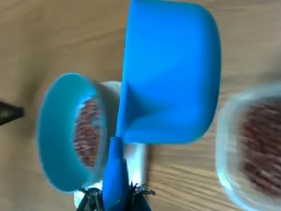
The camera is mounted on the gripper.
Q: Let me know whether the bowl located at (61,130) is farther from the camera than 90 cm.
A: No.
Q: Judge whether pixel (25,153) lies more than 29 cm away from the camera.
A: Yes.
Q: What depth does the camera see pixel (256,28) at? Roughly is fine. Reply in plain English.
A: Pixel (256,28) appears at a camera distance of 35 cm.
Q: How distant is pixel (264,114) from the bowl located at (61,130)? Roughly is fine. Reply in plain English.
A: The vector from the bowl located at (61,130) to pixel (264,114) has a length of 32 cm.
